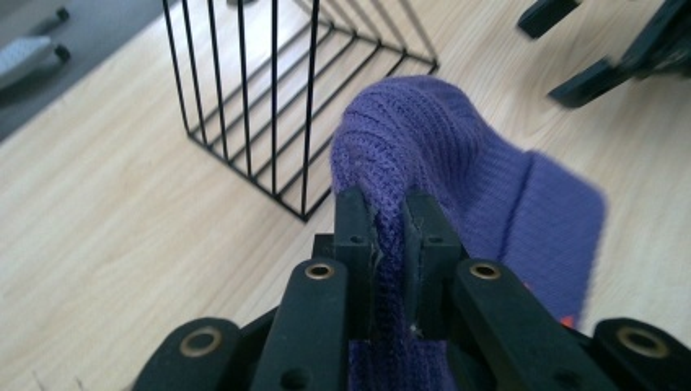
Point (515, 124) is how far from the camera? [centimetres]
28.4 centimetres

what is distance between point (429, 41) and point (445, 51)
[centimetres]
2.1 centimetres

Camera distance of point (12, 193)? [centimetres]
34.9 centimetres

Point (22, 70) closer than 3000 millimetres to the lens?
Yes

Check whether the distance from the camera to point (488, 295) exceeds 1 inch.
Yes

